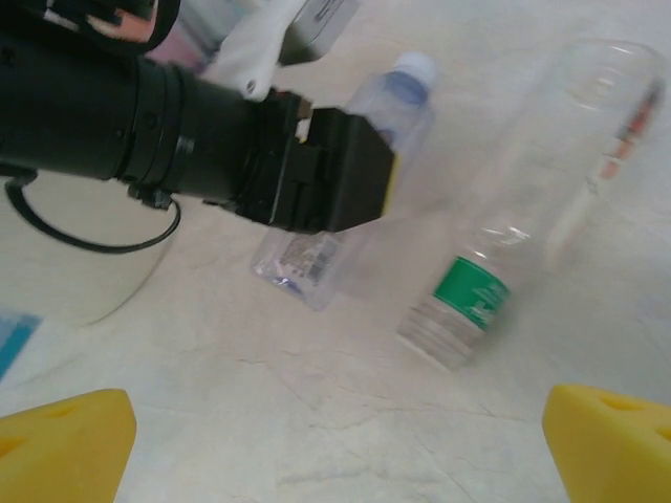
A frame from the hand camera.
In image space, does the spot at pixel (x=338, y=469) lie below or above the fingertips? Below
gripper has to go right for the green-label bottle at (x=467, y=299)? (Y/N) Y
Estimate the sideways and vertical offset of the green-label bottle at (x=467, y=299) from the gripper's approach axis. 2.7in to the right, 1.8in down
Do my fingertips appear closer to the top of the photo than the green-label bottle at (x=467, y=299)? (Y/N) N
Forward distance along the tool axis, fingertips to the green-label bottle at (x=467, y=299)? Around 4.6in
